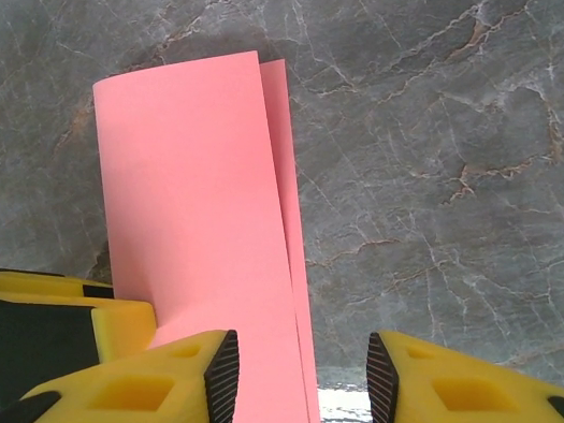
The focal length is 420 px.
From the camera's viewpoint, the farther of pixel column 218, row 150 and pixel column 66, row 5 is pixel column 66, row 5.
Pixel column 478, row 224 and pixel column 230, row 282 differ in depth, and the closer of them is pixel column 478, row 224.
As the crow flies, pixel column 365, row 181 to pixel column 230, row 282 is 2.8 inches.
